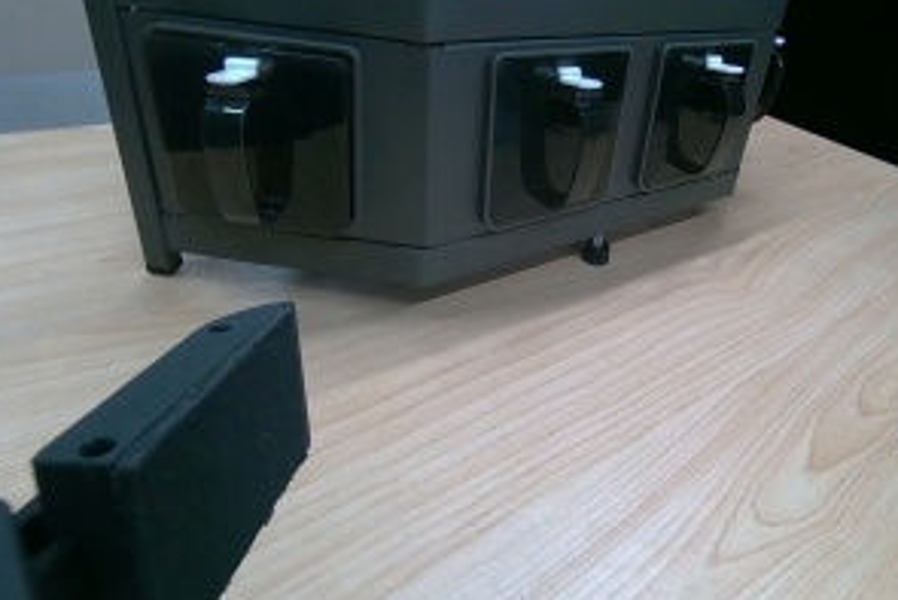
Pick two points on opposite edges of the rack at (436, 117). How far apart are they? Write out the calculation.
True size ≈ 36.9 cm
Edges: (105, 90), (753, 123)
Apparent size = √((753 − 105)² + (123 − 90)²) = 649 px
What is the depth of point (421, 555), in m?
0.217
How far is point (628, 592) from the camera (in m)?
0.216
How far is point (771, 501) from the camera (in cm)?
26.1
